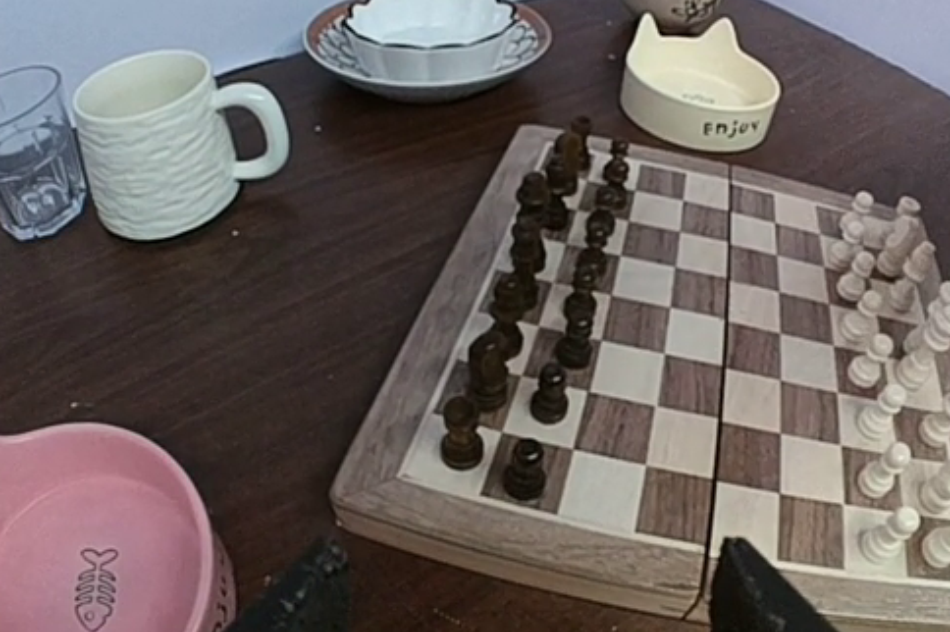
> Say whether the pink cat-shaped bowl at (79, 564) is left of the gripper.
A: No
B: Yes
B: Yes
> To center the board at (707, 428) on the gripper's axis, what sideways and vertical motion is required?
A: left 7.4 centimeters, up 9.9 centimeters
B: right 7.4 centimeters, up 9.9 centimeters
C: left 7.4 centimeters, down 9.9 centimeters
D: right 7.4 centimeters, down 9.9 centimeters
D: right 7.4 centimeters, down 9.9 centimeters
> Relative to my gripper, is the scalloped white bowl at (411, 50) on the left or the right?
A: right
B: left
B: left
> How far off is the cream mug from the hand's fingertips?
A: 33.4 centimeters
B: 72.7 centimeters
A: 33.4 centimeters
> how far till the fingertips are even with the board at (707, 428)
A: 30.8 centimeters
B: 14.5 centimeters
B: 14.5 centimeters
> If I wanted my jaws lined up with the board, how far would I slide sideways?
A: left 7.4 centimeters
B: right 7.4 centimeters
B: right 7.4 centimeters
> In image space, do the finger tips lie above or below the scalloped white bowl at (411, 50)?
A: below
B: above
A: below
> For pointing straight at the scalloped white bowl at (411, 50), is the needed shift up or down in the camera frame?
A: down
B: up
B: up
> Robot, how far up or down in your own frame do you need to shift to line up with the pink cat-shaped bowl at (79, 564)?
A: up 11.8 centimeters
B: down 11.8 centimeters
B: down 11.8 centimeters
